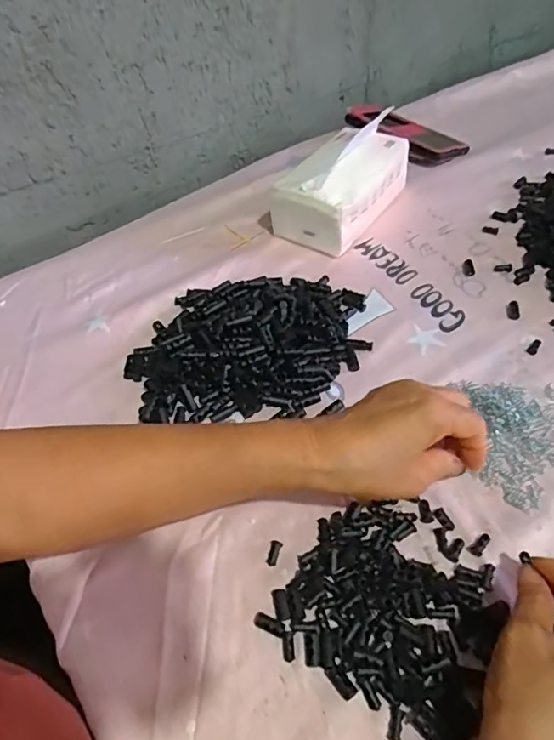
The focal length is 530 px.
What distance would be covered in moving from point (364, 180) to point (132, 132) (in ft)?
1.49

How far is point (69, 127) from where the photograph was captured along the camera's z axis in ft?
2.58

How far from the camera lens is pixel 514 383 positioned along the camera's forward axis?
45.8 cm

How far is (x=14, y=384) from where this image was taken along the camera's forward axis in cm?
48.8

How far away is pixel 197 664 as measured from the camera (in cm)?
33.2

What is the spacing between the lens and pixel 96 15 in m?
0.71

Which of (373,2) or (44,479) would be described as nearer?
(44,479)

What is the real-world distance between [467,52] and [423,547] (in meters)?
1.05

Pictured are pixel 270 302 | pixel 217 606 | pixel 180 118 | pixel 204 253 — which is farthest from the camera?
pixel 180 118

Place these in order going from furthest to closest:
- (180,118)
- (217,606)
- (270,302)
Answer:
(180,118) → (270,302) → (217,606)

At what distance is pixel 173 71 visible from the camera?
31.51 inches

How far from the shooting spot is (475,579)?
356 mm

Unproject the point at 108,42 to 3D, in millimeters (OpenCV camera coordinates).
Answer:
(-233, -452, 736)

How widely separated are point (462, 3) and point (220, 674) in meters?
1.14

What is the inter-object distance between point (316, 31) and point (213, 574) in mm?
882

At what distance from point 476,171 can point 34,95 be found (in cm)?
59.9

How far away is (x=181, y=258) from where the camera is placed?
59.3cm

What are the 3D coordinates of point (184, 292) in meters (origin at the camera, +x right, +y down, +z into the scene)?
(-0.095, -0.080, 0.547)

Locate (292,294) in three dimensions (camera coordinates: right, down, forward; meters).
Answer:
(0.015, -0.074, 0.523)

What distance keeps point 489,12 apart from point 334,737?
1.20m

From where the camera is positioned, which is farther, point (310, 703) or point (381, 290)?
point (381, 290)

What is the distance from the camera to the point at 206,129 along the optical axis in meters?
0.89

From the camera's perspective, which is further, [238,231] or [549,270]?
[238,231]
